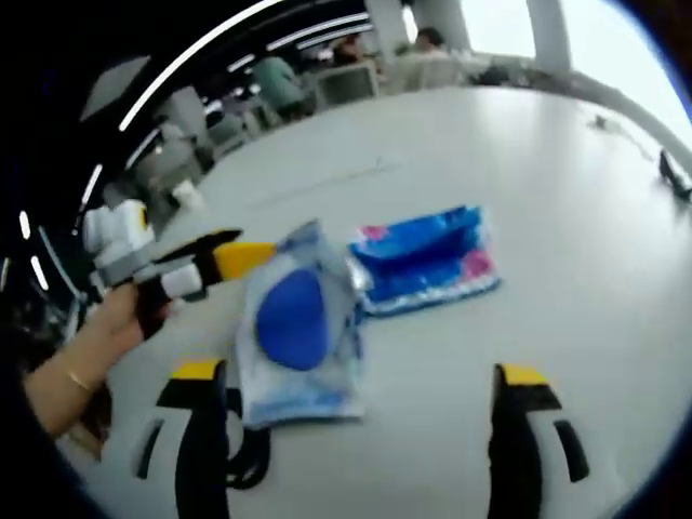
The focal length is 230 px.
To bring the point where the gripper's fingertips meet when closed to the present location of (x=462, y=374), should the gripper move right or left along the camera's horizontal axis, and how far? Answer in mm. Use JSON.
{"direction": "right", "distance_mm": 70}

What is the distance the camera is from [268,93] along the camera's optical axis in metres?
1.865

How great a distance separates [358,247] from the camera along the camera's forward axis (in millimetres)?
204

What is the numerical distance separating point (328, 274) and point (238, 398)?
15.8 centimetres

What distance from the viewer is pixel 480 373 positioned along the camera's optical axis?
0.141 m

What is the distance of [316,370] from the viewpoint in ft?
0.570

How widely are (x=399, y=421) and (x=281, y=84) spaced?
2.755 m

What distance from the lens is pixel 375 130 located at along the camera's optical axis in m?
0.472

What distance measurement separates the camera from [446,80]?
48.07 inches

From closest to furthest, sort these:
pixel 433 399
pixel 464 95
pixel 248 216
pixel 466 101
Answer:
pixel 433 399 → pixel 248 216 → pixel 466 101 → pixel 464 95

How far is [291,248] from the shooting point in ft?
0.864

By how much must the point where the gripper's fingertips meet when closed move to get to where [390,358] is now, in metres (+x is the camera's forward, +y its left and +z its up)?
(0.044, -0.017, -0.020)

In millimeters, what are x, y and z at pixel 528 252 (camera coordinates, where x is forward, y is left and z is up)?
(185, -176, 12)

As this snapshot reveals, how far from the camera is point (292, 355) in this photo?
0.183 m

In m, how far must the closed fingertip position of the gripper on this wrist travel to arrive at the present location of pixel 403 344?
0.056

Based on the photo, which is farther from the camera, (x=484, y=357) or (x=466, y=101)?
(x=466, y=101)

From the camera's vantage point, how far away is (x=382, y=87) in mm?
1285

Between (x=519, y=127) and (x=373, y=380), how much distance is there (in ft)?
1.859

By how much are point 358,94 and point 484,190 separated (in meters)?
1.497

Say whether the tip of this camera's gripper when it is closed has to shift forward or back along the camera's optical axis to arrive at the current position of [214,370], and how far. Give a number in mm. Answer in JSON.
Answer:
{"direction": "back", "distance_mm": 50}

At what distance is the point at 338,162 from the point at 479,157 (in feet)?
0.837

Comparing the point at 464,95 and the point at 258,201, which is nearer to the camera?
the point at 258,201

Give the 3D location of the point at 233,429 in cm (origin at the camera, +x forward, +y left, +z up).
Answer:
(15.8, 12.0, -16.3)

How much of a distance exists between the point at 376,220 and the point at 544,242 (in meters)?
0.201

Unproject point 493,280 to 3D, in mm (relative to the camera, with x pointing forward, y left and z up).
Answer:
(179, -124, -15)

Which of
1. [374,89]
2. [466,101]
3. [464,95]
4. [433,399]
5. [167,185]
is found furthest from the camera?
[167,185]

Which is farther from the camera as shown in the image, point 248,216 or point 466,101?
point 466,101
